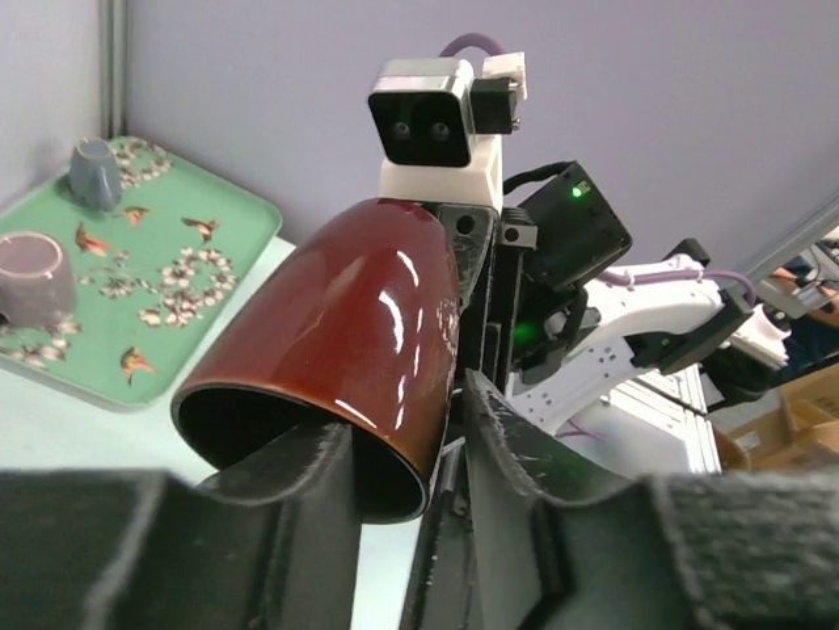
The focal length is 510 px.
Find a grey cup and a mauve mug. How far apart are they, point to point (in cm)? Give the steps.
Grey cup: at (95, 171), depth: about 71.8 cm
Mauve mug: at (32, 276), depth: about 57.3 cm
Offset in the image plane: about 16.2 cm
Depth offset = 71.8 - 57.3 = 14.5 cm
Total distance = sqrt(offset in the image plane^2 + depth offset^2) = sqrt(16.2^2 + 14.5^2) = 21.7 cm
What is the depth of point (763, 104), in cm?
66.6
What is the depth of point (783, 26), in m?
0.606
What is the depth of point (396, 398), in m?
0.109
